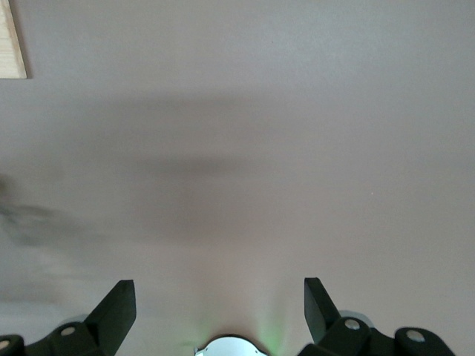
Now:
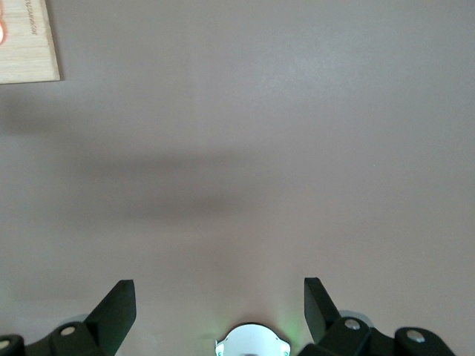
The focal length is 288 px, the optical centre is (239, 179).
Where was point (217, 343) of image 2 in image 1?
[196, 350]
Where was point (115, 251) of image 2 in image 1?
[93, 260]
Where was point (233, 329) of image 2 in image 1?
[213, 340]
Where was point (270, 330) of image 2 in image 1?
[250, 343]
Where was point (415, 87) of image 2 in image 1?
[425, 114]
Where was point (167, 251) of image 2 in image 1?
[147, 263]
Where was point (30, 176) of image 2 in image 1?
out of view
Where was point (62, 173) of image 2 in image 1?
[34, 179]
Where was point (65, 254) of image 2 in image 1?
[41, 259]
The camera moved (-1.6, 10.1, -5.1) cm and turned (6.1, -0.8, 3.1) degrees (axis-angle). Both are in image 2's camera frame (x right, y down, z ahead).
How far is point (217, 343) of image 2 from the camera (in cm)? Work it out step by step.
Match in image 1: (196, 350)
Lens distortion: small
Without the rotation = (196, 350) rotated by (-6.1, 0.8, -3.1) degrees = (208, 396)
Shift in y = 396 - 343 = 53 px
Pixels from centre = 396 - 179 = 217 px
Depth = (focal length * move down - pixels from centre * move ahead) / shift = (288 * 10.1 - 217 * (-5.1)) / 53 = (2908.8 - (-1106.7)) / 53 = 4015.5 / 53 = 75.8 cm
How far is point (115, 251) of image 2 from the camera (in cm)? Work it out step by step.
Match in image 1: (93, 260)
Lens distortion: small
Without the rotation = (93, 260) rotated by (-6.1, 0.8, -3.1) degrees = (98, 302)
Shift in y = 302 - 251 = 51 px
Pixels from centre = 302 - 179 = 123 px
Depth = (focal length * move down - pixels from centre * move ahead) / shift = (288 * 10.1 - 123 * (-5.1)) / 51 = (2908.8 - (-627.3)) / 51 = 3536.1 / 51 = 69.3 cm
